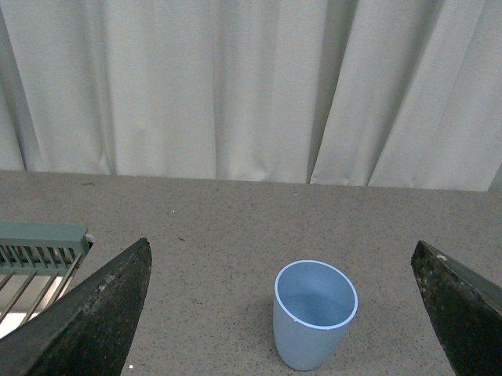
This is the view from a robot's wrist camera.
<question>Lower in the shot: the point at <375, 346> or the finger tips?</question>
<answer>the point at <375, 346></answer>
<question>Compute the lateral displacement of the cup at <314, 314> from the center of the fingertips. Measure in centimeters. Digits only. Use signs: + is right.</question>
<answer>+6.3</answer>
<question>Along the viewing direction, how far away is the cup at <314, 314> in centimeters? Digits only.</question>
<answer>35.7</answer>
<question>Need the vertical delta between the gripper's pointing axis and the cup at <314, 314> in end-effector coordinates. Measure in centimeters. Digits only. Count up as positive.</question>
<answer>-23.3</answer>
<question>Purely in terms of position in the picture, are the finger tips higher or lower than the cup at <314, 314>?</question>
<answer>higher</answer>
